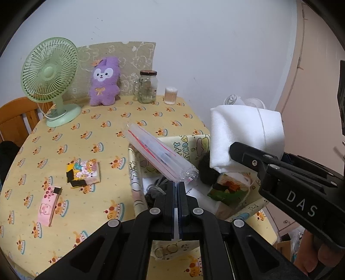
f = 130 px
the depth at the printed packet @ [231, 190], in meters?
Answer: 0.20
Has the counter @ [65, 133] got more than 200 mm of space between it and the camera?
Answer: yes
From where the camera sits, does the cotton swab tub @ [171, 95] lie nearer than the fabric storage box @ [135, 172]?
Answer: no
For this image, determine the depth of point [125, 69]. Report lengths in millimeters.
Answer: 507
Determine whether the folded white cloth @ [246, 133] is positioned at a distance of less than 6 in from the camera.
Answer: yes
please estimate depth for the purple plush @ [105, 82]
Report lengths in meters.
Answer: 0.43
